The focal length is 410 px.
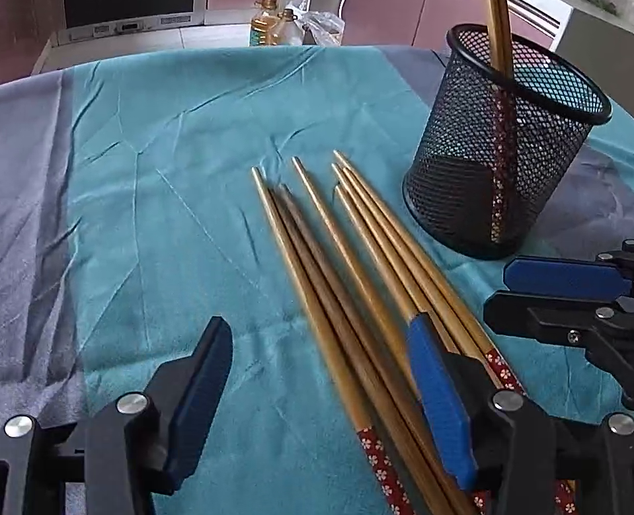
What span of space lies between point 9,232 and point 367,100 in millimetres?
238

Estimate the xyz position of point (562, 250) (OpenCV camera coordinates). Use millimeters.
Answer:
(144, -1, 208)

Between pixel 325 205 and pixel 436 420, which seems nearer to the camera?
pixel 436 420

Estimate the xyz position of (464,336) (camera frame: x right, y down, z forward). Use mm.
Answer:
(60, 33, 157)

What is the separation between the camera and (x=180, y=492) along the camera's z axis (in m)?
0.108

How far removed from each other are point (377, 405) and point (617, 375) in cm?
8.1

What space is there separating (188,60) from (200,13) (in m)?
2.118

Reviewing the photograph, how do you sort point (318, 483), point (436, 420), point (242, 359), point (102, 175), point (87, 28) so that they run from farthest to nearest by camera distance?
point (87, 28) → point (102, 175) → point (242, 359) → point (318, 483) → point (436, 420)

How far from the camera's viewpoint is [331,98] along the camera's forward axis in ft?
0.861

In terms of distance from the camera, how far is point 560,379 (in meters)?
0.155

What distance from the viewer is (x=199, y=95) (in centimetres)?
24.1

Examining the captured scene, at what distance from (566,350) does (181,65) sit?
29.1 centimetres

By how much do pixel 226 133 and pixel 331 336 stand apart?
0.136 metres

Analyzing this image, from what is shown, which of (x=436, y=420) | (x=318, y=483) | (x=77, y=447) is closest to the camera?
(x=77, y=447)

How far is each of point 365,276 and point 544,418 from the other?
4.30 inches

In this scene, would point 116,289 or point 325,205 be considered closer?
point 116,289

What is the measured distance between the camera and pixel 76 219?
166 mm

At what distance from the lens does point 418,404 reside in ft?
0.456

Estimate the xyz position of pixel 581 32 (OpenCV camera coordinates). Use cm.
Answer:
(46.9, -38.3, 52.1)

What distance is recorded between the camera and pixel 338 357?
147 mm

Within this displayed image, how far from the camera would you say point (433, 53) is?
325 mm

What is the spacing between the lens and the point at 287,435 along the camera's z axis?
0.420ft

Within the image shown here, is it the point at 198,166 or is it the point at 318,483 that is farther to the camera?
the point at 198,166
